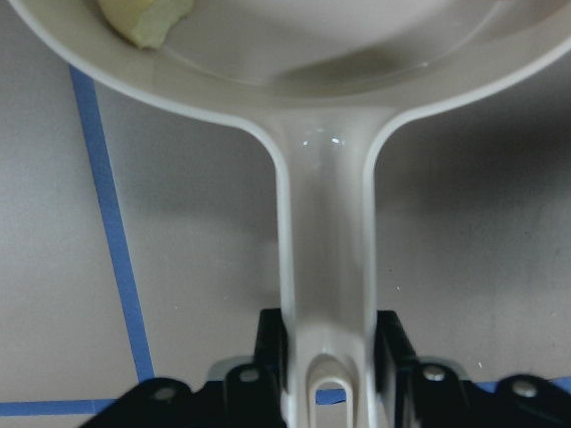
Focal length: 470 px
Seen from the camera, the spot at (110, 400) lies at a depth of 268 mm.
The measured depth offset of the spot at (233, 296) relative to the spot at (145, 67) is 68 mm.
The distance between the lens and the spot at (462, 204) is 223 mm.
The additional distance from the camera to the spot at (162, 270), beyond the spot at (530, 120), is 33 mm.
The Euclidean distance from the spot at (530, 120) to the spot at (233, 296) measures 166 mm.
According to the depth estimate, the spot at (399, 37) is 192 mm from the camera.
